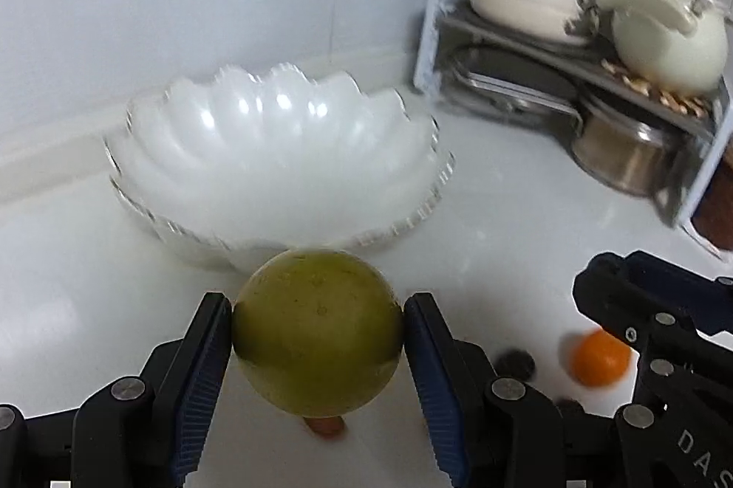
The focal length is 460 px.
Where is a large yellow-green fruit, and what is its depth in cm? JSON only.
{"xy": [315, 320], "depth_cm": 10.1}
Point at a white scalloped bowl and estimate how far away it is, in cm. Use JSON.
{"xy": [241, 170], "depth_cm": 42.8}
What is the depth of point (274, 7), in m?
0.47
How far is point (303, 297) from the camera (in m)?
0.10
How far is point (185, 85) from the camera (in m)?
0.43
